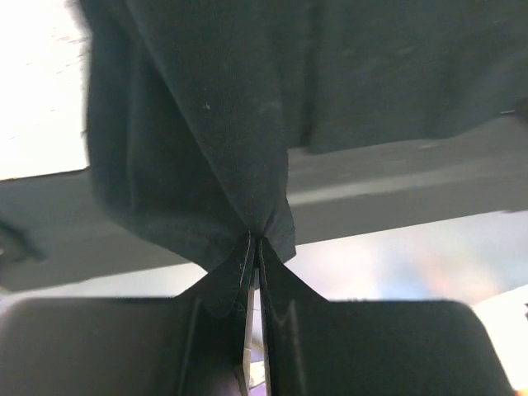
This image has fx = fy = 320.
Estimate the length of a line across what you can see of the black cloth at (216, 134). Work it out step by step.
Physical size ≈ 20.6 cm
Edges: (87, 134), (452, 134)
Size in the image = 452 - 87 = 365 px
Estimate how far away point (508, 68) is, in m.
0.162
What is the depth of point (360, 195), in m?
0.239
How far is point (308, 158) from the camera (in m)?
0.196
